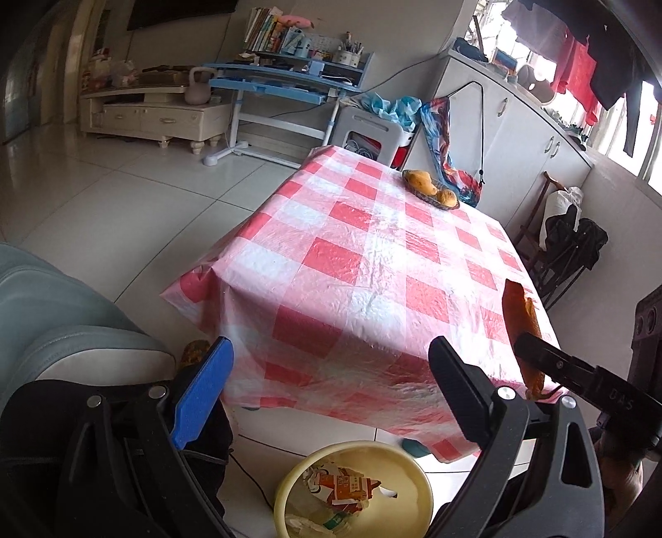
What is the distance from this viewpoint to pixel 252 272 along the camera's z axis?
21.7 cm

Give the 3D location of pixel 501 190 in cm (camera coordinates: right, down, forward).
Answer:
(101.7, -46.1, 121.0)

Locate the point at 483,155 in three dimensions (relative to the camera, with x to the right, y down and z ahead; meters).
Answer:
(0.845, -0.622, 1.113)

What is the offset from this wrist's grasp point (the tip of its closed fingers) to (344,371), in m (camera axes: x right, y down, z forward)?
(0.015, 0.071, 0.117)

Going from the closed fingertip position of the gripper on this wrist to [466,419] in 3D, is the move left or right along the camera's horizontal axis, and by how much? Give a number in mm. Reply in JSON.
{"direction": "right", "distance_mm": 49}

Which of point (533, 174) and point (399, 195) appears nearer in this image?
point (399, 195)

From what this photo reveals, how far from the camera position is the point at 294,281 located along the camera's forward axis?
22.6 centimetres

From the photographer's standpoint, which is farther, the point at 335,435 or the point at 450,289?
the point at 335,435

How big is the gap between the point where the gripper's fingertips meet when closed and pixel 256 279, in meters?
0.106

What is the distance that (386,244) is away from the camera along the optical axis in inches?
12.68

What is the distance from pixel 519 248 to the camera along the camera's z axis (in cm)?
133.0

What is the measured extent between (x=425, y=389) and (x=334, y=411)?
6.92 inches

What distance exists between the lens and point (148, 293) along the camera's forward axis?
1.965 ft

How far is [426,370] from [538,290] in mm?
1464

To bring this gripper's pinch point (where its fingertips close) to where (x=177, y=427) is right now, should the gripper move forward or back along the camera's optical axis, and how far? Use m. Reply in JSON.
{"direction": "back", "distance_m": 0.075}

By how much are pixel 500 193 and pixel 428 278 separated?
1.365 meters

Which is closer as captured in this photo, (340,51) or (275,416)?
(275,416)

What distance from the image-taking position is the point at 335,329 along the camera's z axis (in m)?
0.208

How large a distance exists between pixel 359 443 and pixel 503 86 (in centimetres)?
157.7

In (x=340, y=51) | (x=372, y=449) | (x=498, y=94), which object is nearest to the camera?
(x=372, y=449)

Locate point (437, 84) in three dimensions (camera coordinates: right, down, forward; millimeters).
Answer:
(549, -936, 959)

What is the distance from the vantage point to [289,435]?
46.9cm

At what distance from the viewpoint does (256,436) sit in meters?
0.446

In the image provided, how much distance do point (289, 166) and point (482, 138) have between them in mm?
1135

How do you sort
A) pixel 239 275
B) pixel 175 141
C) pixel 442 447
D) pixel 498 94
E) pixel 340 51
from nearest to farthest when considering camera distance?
pixel 239 275, pixel 442 447, pixel 498 94, pixel 340 51, pixel 175 141

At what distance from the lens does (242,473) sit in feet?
1.227

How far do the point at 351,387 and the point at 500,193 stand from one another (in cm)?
149.4
